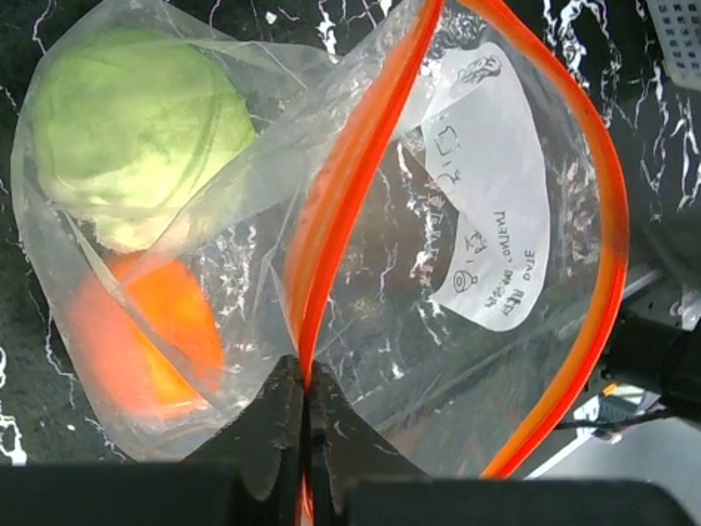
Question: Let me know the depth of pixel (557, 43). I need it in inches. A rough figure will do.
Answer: The depth is 18 in.

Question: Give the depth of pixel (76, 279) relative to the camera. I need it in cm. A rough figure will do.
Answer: 28 cm, roughly.

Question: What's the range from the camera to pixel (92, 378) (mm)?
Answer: It's about 290 mm away.

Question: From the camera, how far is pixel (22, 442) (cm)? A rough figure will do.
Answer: Close to 30 cm.

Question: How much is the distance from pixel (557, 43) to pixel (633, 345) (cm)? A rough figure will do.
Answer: Around 26 cm, point to point.

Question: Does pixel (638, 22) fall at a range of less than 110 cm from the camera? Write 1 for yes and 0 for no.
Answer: 1

